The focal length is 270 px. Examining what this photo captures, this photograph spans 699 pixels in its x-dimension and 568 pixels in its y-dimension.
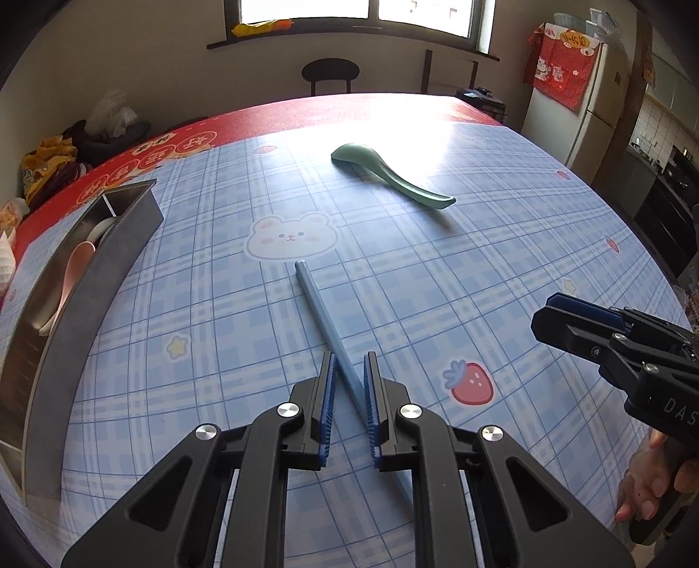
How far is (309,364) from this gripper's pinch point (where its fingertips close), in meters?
0.02

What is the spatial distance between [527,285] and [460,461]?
0.15 meters

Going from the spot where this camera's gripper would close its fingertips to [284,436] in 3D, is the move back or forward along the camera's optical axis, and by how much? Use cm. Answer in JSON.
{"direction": "back", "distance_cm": 5.9}

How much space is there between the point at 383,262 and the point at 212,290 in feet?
0.37

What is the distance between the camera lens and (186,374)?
124 mm

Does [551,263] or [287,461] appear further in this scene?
[551,263]

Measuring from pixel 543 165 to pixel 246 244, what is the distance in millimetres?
436

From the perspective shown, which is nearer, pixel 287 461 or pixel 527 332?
pixel 287 461

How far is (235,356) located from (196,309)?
45mm

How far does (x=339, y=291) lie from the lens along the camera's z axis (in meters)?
0.16

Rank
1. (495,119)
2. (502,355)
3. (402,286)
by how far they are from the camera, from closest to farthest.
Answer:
1. (502,355)
2. (402,286)
3. (495,119)

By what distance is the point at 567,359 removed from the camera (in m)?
0.13

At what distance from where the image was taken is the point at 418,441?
68 millimetres

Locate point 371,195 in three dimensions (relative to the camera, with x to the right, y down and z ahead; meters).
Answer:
(0.021, -0.082, 0.219)

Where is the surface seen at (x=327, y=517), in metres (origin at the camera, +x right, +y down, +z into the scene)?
(-0.009, 0.099, 0.086)

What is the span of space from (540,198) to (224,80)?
1209 mm

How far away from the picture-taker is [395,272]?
0.17 meters

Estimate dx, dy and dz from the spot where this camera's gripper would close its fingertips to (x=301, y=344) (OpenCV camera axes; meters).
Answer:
(-0.024, -0.007, 0.007)

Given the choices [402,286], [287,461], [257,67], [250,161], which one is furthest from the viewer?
[257,67]

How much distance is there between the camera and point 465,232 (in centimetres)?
19.4

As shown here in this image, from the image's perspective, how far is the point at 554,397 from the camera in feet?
0.38

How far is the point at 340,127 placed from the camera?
0.33m

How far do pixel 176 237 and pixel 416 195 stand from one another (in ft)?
0.67

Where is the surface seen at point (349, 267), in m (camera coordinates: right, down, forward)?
(0.001, -0.015, 0.170)

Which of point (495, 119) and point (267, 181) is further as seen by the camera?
point (495, 119)

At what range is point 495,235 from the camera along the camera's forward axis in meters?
0.20

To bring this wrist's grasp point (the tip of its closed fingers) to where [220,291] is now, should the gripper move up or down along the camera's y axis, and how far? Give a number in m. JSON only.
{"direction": "up", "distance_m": 0.034}
